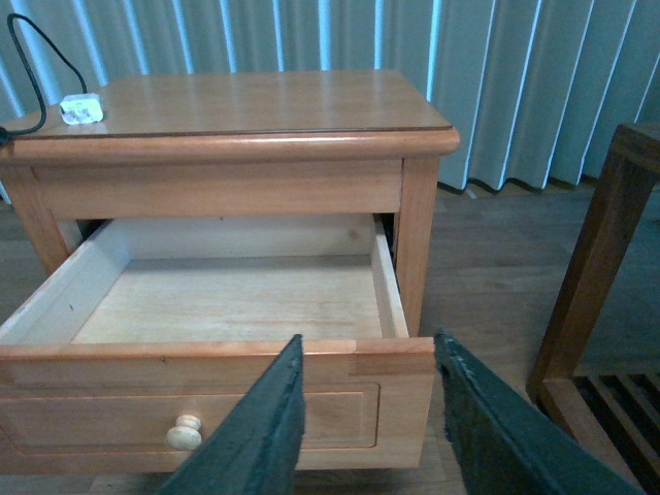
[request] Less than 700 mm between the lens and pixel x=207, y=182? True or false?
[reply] True.
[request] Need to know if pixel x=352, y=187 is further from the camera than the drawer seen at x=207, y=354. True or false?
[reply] True.
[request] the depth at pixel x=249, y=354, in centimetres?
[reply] About 27.8 cm.
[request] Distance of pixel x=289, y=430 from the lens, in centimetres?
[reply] About 7.7 cm.
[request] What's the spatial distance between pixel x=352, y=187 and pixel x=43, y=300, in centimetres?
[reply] About 32.0 cm.
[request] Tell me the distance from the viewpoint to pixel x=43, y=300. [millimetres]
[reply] About 390 mm.
